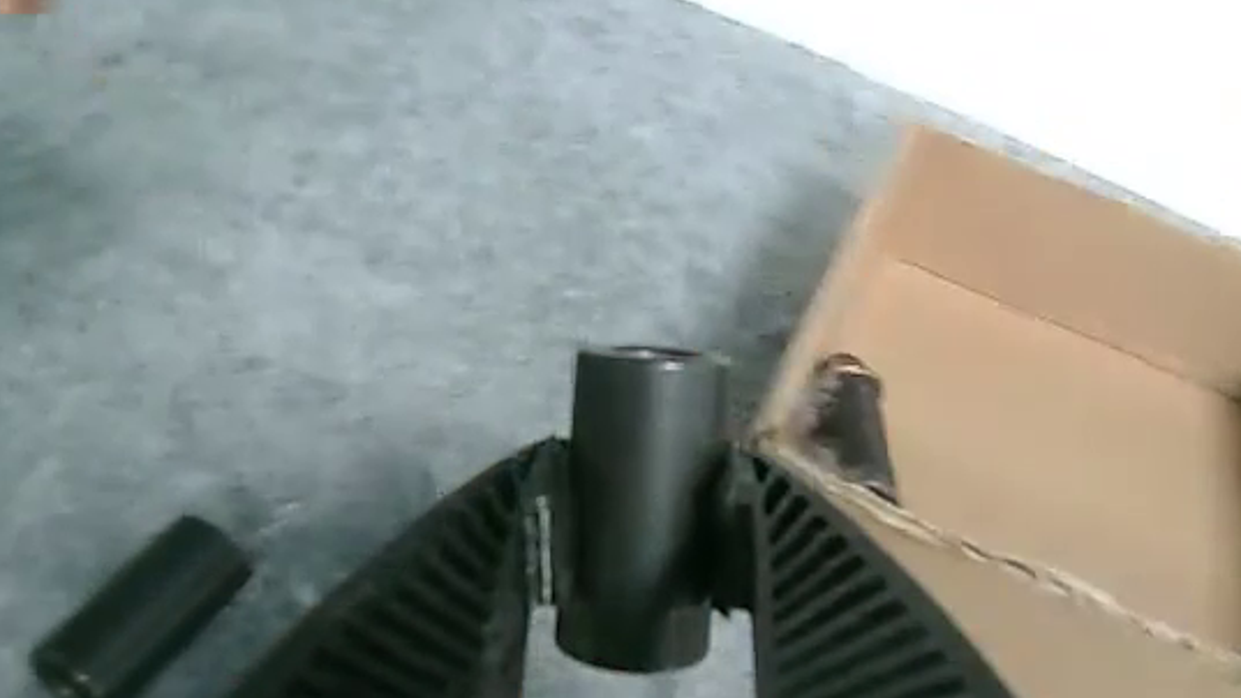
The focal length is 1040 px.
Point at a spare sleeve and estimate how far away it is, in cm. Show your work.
Position in the image: (139, 618)
Endpoints: (106, 580), (178, 652)
Size in the image = sqrt((178 - 106)^2 + (652 - 580)^2) = 102 px
Physical size ≈ 1.9 cm
Distance from the camera = focal length * physical size / size in the image = 1040 * 1.9 / 102 = 19.4 cm
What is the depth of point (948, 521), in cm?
28.3
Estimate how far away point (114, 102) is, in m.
0.304
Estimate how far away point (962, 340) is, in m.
0.352
